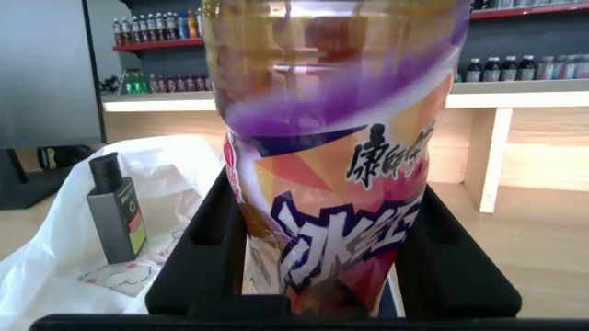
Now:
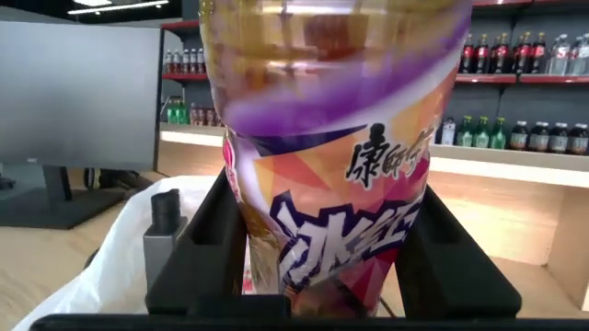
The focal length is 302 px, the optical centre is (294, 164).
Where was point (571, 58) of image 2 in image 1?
out of view
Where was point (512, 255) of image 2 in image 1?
[436, 177]
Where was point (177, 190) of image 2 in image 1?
[115, 153]
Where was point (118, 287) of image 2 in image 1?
[72, 245]
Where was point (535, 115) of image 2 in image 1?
[486, 51]
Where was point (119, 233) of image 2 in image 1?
[65, 199]
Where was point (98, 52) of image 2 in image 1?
[19, 26]
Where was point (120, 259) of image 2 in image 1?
[70, 221]
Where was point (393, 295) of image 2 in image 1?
hidden
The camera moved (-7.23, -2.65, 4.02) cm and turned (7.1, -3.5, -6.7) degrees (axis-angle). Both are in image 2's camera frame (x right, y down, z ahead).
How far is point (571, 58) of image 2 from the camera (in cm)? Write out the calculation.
In image 1: out of view, so can't triangulate
Depth ≈ 156.7 cm
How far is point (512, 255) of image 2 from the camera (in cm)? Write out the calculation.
In image 1: (436, 177)
Lens distortion: small
Corrected for the turn = (436, 177) rotated by (-7.1, 3.5, 6.7) degrees = (457, 234)
Parallax in x = 457 − 512 = -55 px
Pixels from centre = 457 − 294 = 163 px
Depth = (focal length × move right − pixels from centre × move ahead) / parallax = (302 × (-7.23) − 163 × 4.02) / (-55) = (-2183.46 − 655.26) / (-55) = -2838.72 / (-55) = 51.6 cm
